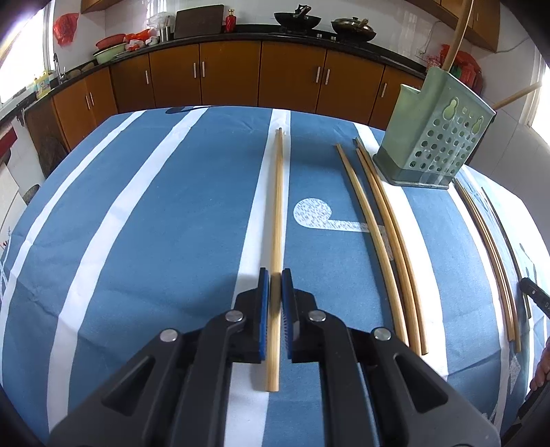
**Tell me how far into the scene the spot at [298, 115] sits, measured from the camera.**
0.296 m

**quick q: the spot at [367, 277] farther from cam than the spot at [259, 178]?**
No

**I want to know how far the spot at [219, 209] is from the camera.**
0.164 m

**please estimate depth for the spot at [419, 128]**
0.155 m

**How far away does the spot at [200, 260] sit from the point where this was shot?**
0.134 m

